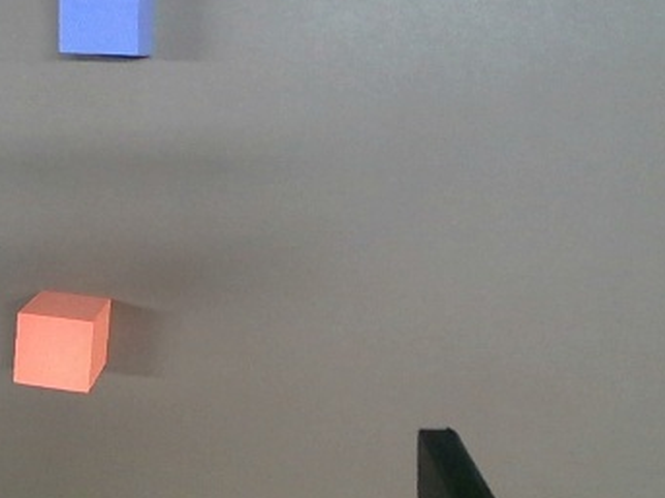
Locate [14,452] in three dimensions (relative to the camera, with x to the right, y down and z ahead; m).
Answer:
(-0.289, 0.185, 0.672)

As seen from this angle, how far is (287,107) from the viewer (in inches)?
23.75

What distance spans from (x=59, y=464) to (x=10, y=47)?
1.225ft

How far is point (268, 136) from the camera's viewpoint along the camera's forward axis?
1.996 feet

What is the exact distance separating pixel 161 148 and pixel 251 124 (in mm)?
77

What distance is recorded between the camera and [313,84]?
1.966 ft

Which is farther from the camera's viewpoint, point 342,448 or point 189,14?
point 342,448

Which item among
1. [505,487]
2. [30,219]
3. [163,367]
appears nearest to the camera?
[30,219]

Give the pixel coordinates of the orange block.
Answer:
[64, 342]

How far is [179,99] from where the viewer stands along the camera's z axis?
596 mm

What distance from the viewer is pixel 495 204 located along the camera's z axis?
63.4cm

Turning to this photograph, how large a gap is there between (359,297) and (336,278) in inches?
1.02

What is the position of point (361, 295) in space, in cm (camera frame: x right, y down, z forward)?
(2.3, 3.8, 64.9)

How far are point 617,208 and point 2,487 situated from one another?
592 mm

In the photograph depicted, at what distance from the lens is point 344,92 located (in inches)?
23.71

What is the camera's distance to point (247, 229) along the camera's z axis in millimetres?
628

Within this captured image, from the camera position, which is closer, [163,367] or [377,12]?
[377,12]

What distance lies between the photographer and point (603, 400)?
685 millimetres
